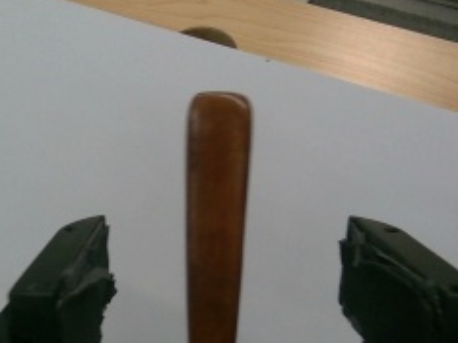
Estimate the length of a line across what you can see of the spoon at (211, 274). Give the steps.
Physical size ≈ 1.2 cm
Opposite edges: (189, 274), (239, 274)
Size in the image = 239 - 189 = 50 px
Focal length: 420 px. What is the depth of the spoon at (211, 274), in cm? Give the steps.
Distance from the camera = focal length × physical size / size in the image = 420 × 1.2 / 50 = 10.1 cm
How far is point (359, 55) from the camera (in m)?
0.297
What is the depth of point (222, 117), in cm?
9.6
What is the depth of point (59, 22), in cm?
28.8
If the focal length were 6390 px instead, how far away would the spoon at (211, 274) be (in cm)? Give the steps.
Distance from the camera = focal length × physical size / size in the image = 6390 × 1.2 / 50 = 153.4 cm
